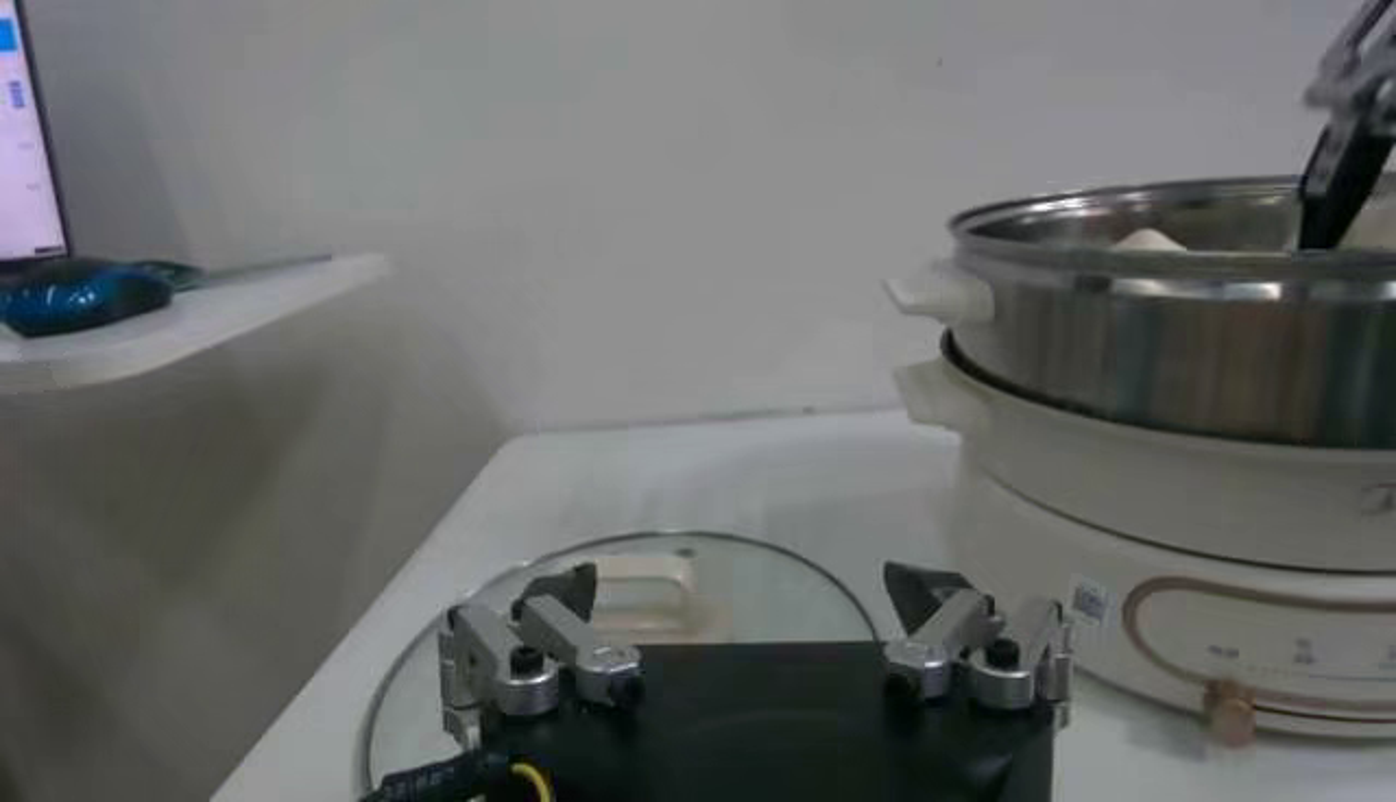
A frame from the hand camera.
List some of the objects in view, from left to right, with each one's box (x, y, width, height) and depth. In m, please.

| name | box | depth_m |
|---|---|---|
| blue computer mouse | [0, 262, 174, 76] | 0.399 |
| white electric cooker | [890, 179, 506, 566] | 0.286 |

